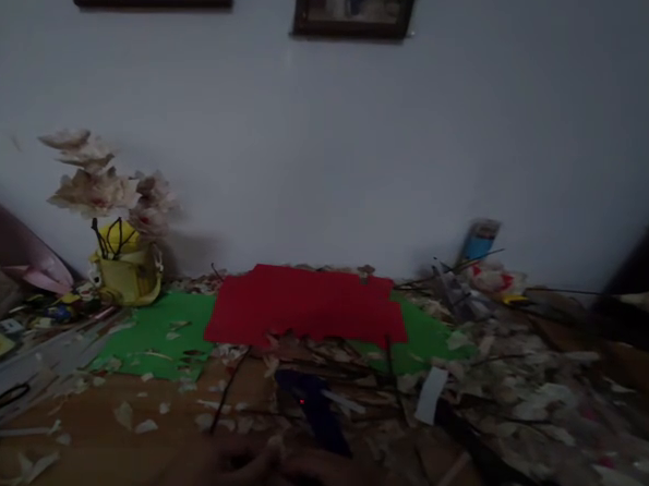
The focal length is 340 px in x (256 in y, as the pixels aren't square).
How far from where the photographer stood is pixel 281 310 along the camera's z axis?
535mm

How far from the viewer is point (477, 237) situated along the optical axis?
696mm

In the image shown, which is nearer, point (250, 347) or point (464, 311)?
point (250, 347)

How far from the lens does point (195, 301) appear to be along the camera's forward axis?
556 mm

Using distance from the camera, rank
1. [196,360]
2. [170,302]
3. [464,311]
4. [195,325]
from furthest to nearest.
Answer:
[464,311] > [170,302] > [195,325] > [196,360]

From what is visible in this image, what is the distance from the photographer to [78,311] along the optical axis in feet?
1.545

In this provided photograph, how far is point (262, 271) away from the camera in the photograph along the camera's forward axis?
59.9 cm

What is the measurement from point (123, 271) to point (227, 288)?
0.174 m

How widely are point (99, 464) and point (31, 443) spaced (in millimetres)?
83

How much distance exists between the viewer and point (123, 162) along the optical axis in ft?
1.774

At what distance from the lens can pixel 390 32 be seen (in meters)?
0.504

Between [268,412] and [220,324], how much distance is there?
0.177 m

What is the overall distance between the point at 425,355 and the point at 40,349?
0.532 m

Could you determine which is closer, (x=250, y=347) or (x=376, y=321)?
(x=250, y=347)

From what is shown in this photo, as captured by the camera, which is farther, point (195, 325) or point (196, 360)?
point (195, 325)

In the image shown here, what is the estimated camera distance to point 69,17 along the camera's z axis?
41.2cm

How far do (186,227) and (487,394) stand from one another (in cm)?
55.7

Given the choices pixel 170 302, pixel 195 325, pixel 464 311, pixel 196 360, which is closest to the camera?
pixel 196 360

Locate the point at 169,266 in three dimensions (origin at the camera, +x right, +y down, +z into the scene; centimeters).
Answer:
(-30.3, 6.2, 61.6)

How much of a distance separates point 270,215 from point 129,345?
15.11 inches

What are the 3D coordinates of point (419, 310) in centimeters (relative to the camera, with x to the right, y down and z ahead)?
(15.2, 15.4, 62.2)

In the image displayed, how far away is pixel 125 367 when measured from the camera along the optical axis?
1.317 ft

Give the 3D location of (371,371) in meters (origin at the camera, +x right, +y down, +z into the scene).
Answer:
(0.057, 0.226, 0.466)
